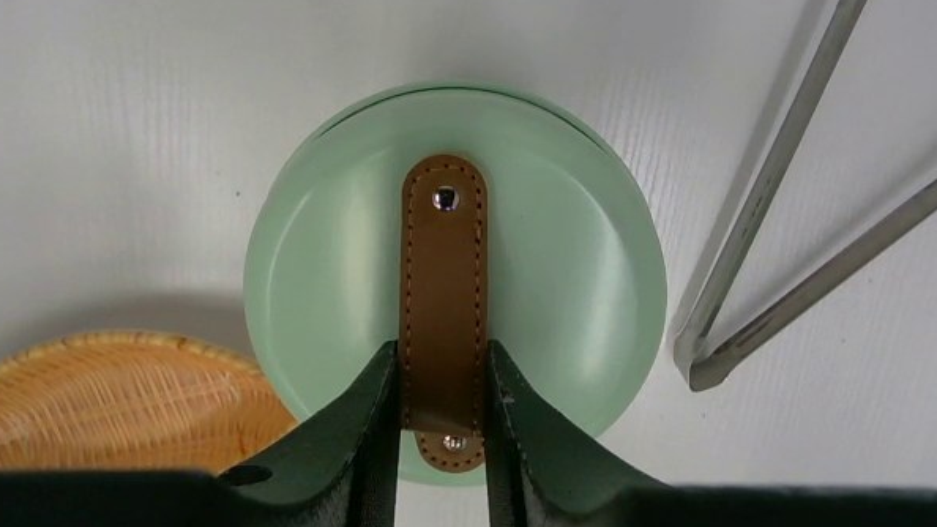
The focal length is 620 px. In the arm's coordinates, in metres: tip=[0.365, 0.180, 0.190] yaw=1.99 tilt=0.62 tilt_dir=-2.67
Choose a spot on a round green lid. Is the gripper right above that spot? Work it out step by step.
Round green lid: at (578, 289)
Spot straight below the gripper: (441, 346)
Gap right in the image: about 0.034 m
Gap up in the image: about 0.012 m
Image right, in the arm's axes = (cos(yaw), sin(yaw)) = (cos(1.99), sin(1.99)) = (-0.407, 0.913)
Image up, in the arm's axes = (-sin(yaw), cos(yaw)) = (-0.913, -0.407)
Move = gap right * image right + gap up * image up = 0.034 * (-0.407, 0.913) + 0.012 * (-0.913, -0.407) = (-0.025, 0.026) m
Goal = tip + move = (0.365, 0.180) + (-0.025, 0.026) = (0.340, 0.206) m
Length of the move = sqrt((-0.025)^2 + 0.026^2) = 0.036 m
Lined up (within 0.02 m)? 0.036 >= 0.02, so no
